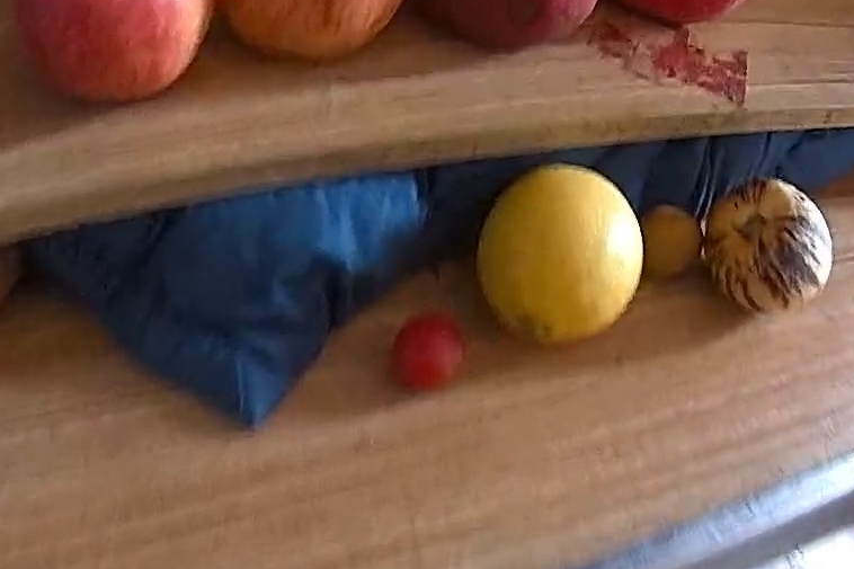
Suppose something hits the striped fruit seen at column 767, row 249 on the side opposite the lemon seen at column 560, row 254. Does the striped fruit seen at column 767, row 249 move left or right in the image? left
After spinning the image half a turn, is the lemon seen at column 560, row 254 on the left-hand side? yes
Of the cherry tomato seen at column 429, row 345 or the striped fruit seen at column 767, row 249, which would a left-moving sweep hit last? the cherry tomato
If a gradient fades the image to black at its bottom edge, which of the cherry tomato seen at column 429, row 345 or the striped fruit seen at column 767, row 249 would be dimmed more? the cherry tomato
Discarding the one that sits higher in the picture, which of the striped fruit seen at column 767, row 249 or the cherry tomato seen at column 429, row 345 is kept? the cherry tomato
